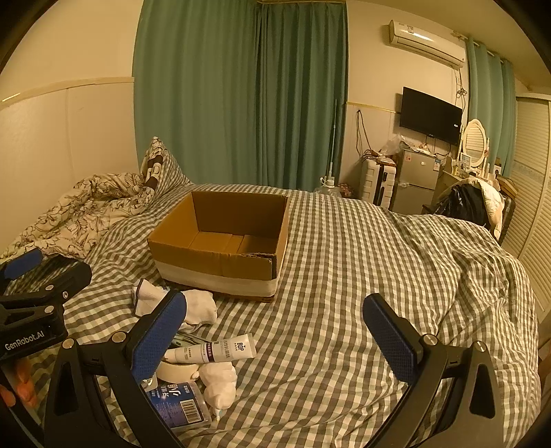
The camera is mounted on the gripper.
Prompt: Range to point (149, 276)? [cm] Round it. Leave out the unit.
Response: 36

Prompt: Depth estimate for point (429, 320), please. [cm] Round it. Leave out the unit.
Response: 28

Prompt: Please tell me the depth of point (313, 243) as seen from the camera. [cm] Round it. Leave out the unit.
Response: 47

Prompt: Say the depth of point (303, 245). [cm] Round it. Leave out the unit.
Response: 46

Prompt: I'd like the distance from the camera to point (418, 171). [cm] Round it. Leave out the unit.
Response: 152

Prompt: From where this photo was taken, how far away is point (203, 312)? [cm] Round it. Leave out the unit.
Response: 29

